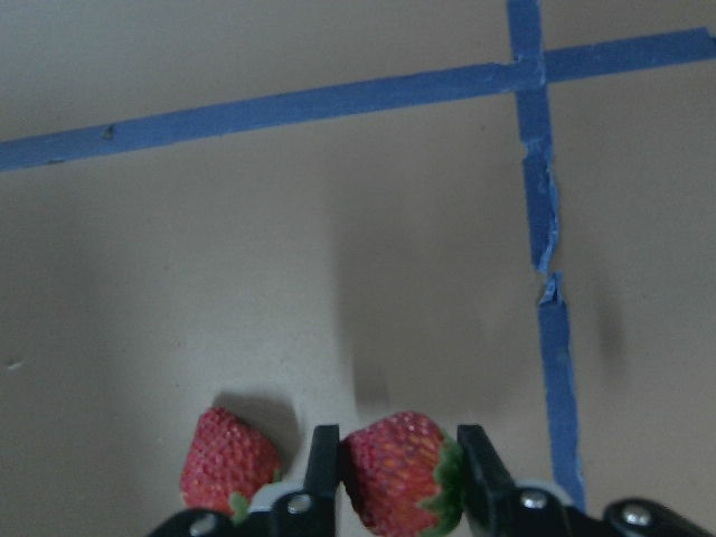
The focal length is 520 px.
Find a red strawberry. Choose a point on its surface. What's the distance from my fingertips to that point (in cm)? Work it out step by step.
Where the fingertips would meet: at (399, 457), depth ≈ 16.0 cm
Red strawberry: at (232, 459), depth ≈ 15.9 cm
Forward = object depth - fingertip depth = 15.9 - 16.0 = -0.1 cm
Right of the fingertips ≈ -5.1 cm
Down from the fingertips ≈ 0.0 cm
Total distance = √(forward² + right² + down²) = √((-0.1)² + (-5.1)² + 0.0²) = 5.1 cm
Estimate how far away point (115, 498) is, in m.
0.188
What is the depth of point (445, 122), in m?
0.165
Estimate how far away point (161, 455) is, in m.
0.185
